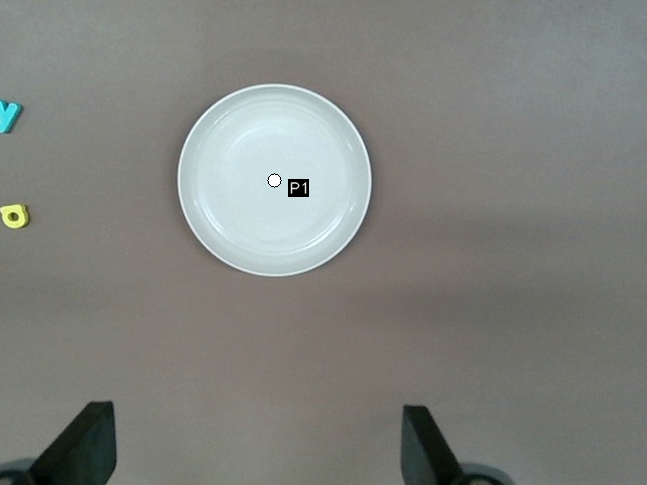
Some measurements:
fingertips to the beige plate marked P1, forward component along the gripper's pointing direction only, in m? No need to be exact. 0.37 m
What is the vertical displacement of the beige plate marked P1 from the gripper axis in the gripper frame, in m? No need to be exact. 0.08 m up
